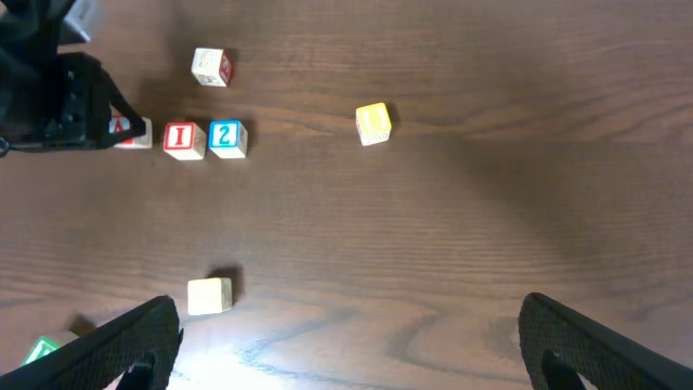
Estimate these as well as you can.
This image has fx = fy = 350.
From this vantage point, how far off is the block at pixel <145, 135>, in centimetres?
36.2 cm.
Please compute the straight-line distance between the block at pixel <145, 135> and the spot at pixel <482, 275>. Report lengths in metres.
0.368 m.
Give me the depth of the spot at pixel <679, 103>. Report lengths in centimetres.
37.7 cm.
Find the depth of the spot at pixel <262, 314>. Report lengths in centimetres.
34.0 cm.
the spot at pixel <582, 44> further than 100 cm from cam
No.
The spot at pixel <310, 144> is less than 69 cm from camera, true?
Yes.
